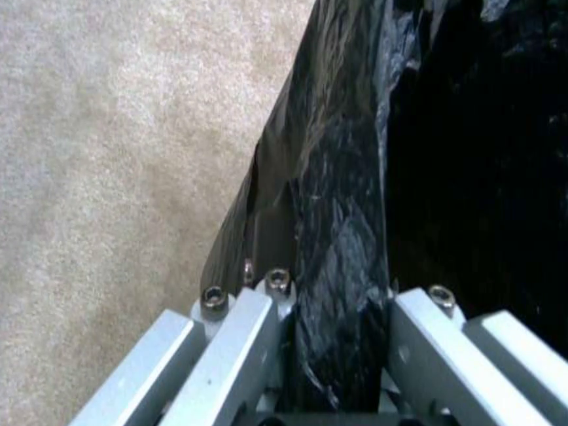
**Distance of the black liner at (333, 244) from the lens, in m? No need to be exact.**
0.08

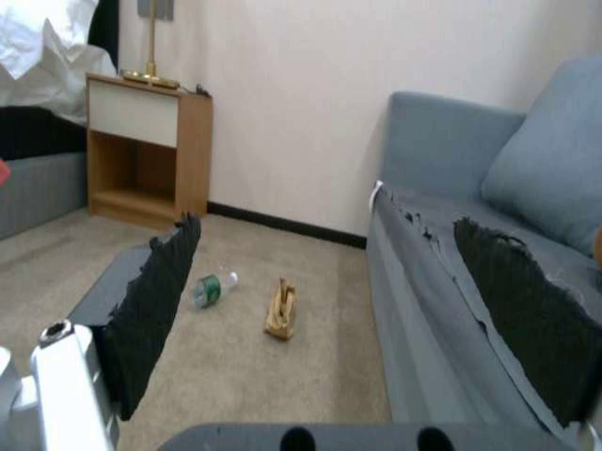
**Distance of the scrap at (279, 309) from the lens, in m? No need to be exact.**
0.89

